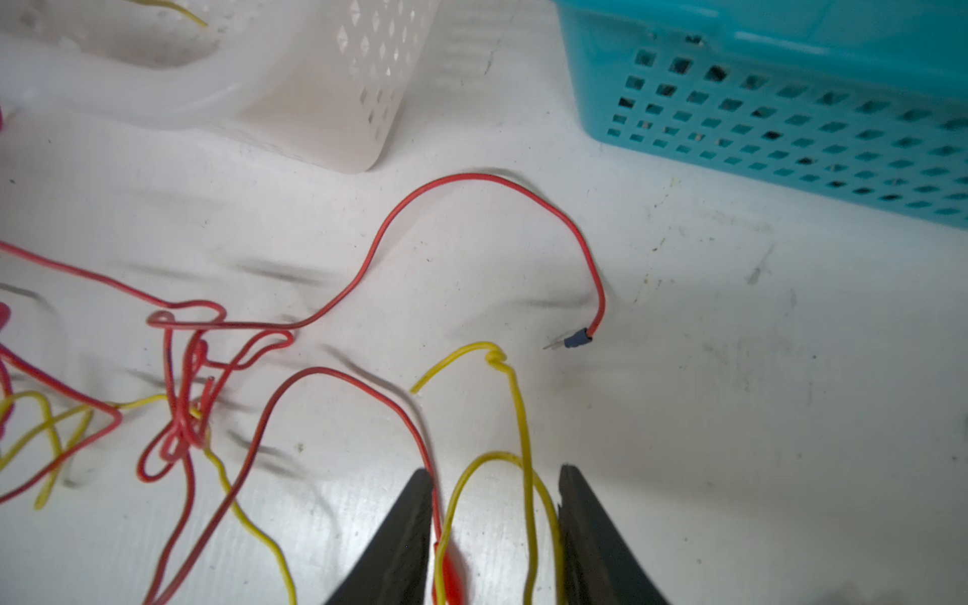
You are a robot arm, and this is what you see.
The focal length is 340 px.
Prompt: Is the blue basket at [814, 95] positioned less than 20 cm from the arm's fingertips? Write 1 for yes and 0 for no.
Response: 1

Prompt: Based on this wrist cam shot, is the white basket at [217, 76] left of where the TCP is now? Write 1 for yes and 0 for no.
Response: 1

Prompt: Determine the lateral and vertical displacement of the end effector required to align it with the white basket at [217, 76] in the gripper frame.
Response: left: 6 cm and up: 9 cm

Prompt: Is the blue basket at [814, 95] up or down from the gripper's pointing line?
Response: up

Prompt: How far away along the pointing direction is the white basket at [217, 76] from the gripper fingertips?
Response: 3 cm

